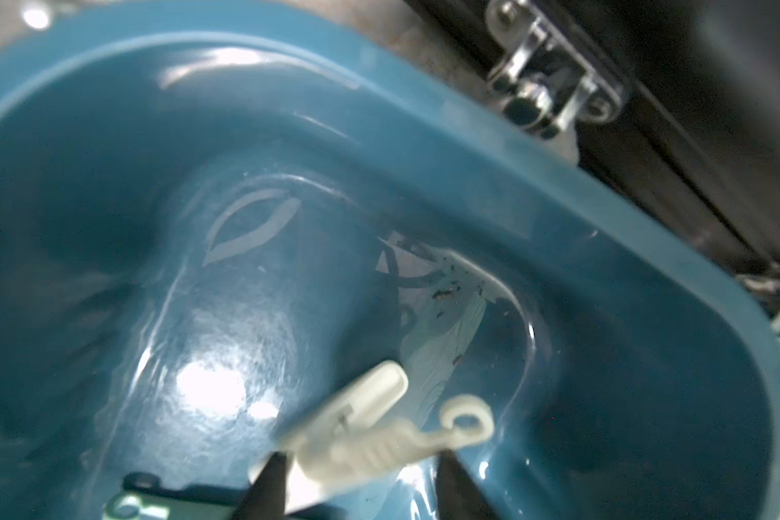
Toward the pale teal clothespin at (x=183, y=517), the white plastic clothespin at (x=360, y=421) must move in the image in this vertical direction: down.
The pale teal clothespin at (x=183, y=517) is, relative to the gripper in this image, on the left.
For the white plastic clothespin at (x=360, y=421) to get to the pale teal clothespin at (x=183, y=517), it must be dragged across the image to the left.
Increasing the gripper's distance from the dark teal plastic tub at (x=12, y=84) requires a lateral move to the right.
The vertical direction in the picture that takes the dark teal plastic tub at (x=12, y=84) to the white plastic clothespin at (x=360, y=421) is down.
Camera depth of the dark teal plastic tub at (x=12, y=84) relative to the pale teal clothespin at (x=183, y=517): closer.
